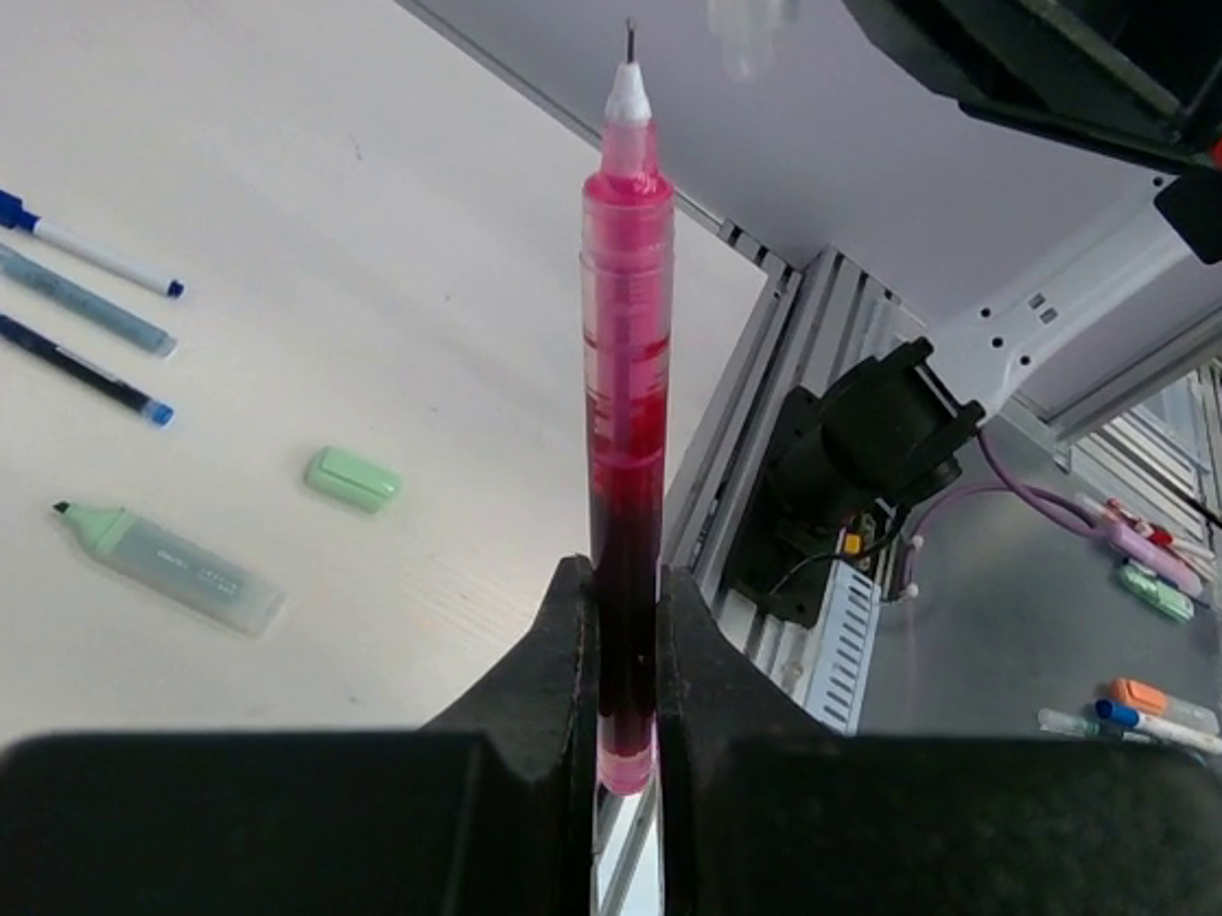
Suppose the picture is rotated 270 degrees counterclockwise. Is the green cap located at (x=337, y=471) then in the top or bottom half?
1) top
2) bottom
1
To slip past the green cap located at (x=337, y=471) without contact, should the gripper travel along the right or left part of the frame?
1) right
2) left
1
